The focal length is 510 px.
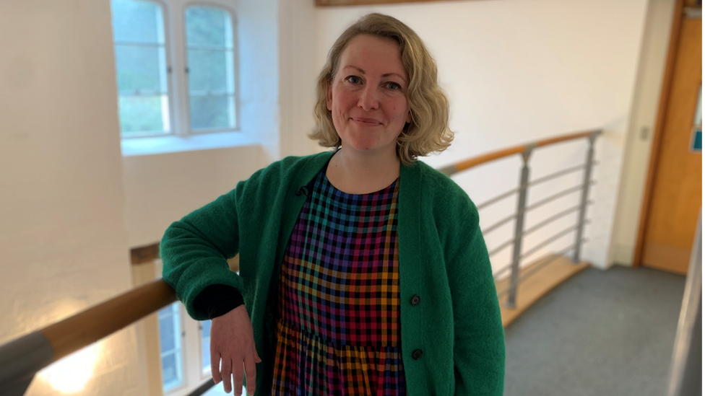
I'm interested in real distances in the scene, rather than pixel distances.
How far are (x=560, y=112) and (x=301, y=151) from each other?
93.7 inches

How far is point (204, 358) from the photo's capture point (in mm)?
4824

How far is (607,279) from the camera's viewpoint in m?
3.14

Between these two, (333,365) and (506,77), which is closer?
(333,365)

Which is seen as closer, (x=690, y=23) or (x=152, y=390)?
(x=152, y=390)

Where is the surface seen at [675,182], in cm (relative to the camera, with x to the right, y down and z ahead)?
(206, -10, 326)

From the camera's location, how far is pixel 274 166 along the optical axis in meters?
0.93

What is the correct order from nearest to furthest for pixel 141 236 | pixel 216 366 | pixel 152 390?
pixel 216 366, pixel 152 390, pixel 141 236

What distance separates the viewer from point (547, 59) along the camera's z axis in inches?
133

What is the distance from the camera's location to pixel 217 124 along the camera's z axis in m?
4.82

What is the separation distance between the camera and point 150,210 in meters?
3.99

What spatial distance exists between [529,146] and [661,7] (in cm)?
147

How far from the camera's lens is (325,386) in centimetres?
83

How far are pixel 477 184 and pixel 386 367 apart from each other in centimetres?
335

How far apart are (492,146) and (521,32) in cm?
81

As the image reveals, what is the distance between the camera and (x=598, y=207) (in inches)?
133

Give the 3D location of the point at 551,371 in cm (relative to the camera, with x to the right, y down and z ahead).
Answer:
(84, 73, 214)

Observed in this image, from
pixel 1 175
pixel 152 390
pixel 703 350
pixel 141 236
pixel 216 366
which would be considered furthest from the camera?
pixel 141 236

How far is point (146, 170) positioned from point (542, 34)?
3035 mm

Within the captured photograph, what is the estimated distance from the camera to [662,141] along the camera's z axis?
3.24m

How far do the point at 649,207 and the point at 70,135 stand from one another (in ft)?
12.1

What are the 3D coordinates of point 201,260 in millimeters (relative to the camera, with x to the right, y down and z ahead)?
(-242, 100, 816)
